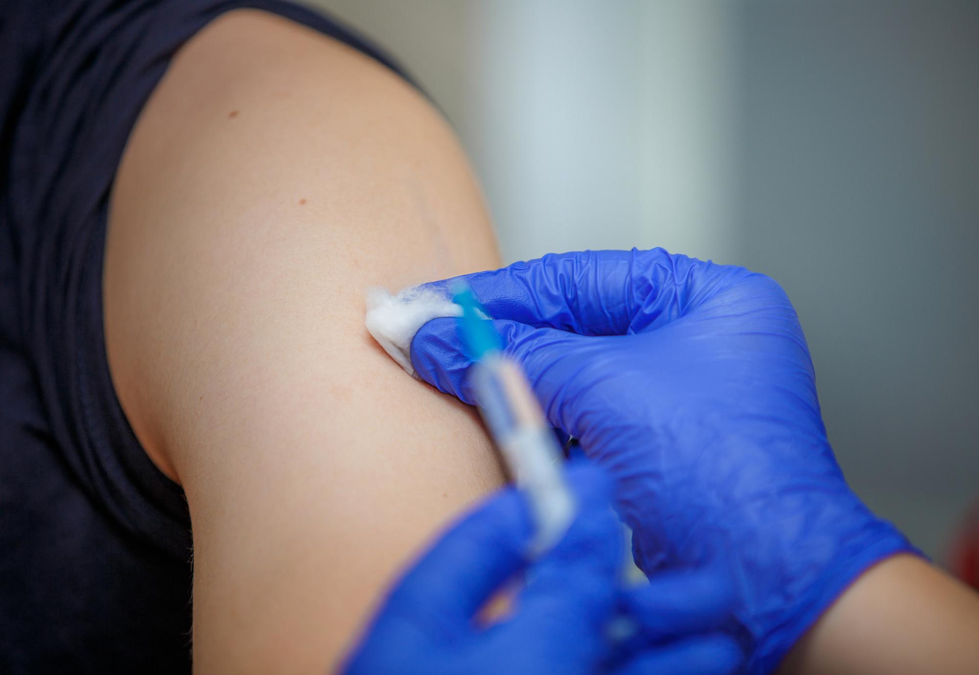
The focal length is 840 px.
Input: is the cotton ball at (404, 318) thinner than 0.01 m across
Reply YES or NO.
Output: NO.
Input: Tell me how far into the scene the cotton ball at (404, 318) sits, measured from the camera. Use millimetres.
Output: 270 mm.
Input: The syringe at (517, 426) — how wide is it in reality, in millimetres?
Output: 13 mm.
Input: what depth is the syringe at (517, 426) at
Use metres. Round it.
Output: 0.20 m.
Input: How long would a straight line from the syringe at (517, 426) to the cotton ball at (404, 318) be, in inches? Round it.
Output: 3 in.
